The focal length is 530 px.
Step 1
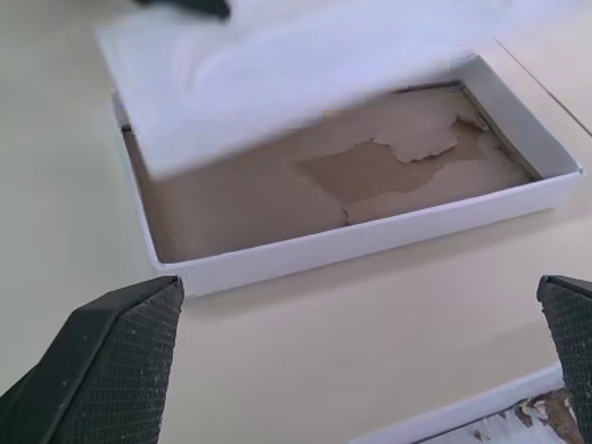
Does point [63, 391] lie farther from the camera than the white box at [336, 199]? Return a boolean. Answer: False
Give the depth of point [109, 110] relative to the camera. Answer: Approximately 23.7 centimeters.
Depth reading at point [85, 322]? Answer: Approximately 7.4 centimeters.
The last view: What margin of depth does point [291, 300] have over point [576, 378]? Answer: Approximately 10.4 centimeters.
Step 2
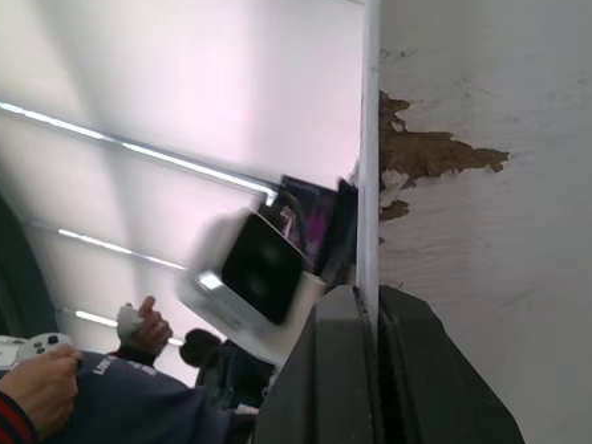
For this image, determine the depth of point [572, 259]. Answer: Approximately 11.4 centimeters.
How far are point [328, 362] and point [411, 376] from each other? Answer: Approximately 1.1 centimeters.
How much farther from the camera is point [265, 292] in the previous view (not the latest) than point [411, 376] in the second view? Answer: 12.2 centimeters.
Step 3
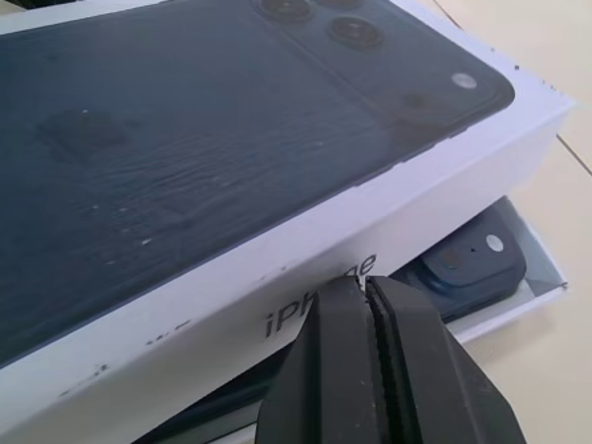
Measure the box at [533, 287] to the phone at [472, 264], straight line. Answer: Approximately 3.1 centimeters.
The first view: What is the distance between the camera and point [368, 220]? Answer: Approximately 21.5 centimeters.
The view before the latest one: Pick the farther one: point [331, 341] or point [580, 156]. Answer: Point [580, 156].
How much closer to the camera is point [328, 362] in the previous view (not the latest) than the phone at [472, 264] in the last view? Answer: 7.7 centimeters.
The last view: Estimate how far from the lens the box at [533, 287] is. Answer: Approximately 16.4 centimeters.
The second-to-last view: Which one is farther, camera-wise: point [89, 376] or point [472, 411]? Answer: Point [89, 376].
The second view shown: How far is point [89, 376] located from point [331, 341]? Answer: Approximately 86.6 centimeters.
